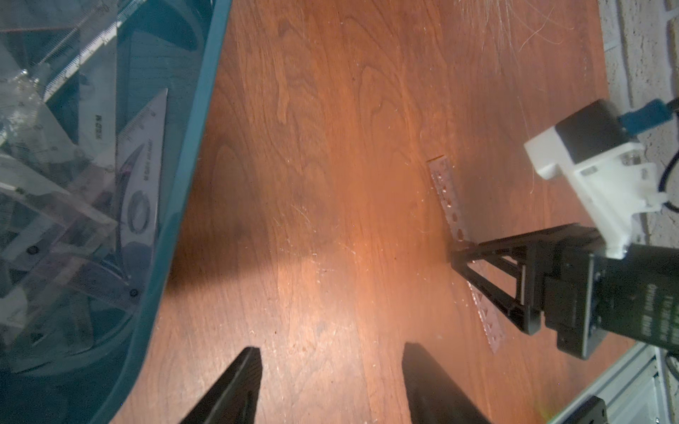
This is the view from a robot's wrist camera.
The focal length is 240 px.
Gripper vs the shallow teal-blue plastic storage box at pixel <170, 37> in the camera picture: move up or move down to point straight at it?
Head up to aim at the shallow teal-blue plastic storage box at pixel <170, 37>.
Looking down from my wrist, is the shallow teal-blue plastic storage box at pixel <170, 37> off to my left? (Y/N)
Y
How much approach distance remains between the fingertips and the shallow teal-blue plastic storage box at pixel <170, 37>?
4.8 in in the pointing direction.
